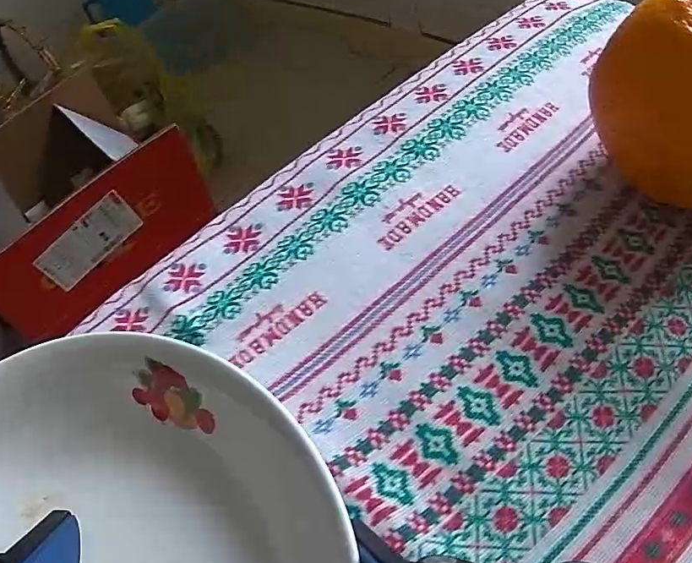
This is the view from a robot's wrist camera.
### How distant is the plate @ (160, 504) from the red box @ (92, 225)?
About 0.619 metres apart.

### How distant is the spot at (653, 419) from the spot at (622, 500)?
About 0.028 metres apart.

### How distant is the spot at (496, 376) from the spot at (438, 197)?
About 0.081 metres apart.

